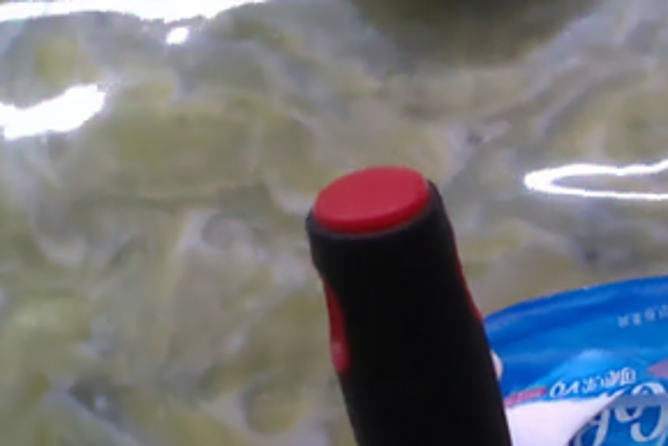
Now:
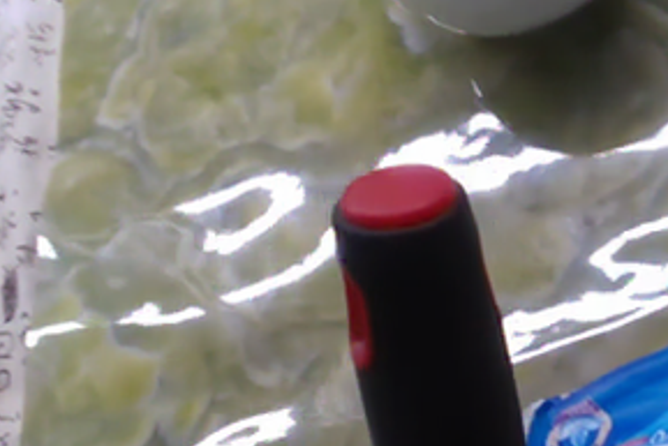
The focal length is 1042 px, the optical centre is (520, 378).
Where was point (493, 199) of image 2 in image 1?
[366, 93]
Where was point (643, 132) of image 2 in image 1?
[540, 49]
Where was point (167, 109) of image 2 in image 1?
out of view
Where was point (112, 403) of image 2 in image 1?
out of view
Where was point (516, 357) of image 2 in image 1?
hidden
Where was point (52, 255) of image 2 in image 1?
out of view
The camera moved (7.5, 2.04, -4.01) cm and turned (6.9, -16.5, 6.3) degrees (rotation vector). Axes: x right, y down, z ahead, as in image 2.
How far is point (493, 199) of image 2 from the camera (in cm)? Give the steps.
Match in image 1: (366, 93)
Lens distortion: small
Corrected for the turn = (366, 93) rotated by (-6.9, 16.5, -6.3) degrees = (645, 227)
Parallax in x = 645 - 493 = 152 px
Pixels from centre = 645 - 520 = 125 px
Depth = (focal length * move right - pixels from centre * move ahead) / parallax = (1042 * 7.5 - 125 * (-4.01)) / 152 = (7815 - (-501.25)) / 152 = 8316.25 / 152 = 54.7 cm
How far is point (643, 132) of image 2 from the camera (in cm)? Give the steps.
Match in image 1: (540, 49)
Lens distortion: small
Corrected for the turn = (540, 49) rotated by (-6.9, 16.5, -6.3) degrees = (814, 155)
Parallax in x = 814 - 643 = 171 px
Pixels from centre = 814 - 520 = 294 px
Depth = (focal length * move right - pixels from centre * move ahead) / parallax = (1042 * 7.5 - 294 * (-4.01)) / 171 = (7815 - (-1178.94)) / 171 = 8993.94 / 171 = 52.6 cm
